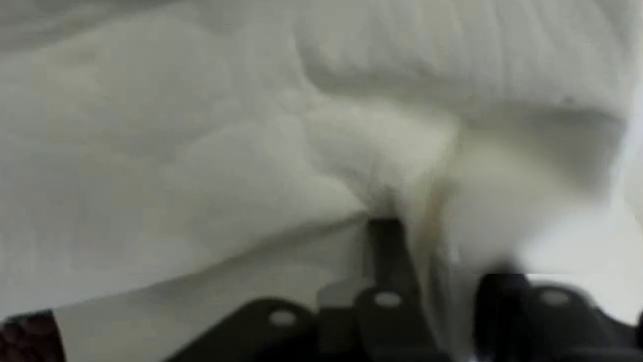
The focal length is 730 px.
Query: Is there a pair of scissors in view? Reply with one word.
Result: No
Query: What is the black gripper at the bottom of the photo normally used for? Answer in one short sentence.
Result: It is used to grasp and hold objects.
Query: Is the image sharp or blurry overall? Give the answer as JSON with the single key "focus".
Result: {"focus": "blurry"}
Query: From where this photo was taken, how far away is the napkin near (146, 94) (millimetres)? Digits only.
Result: 169
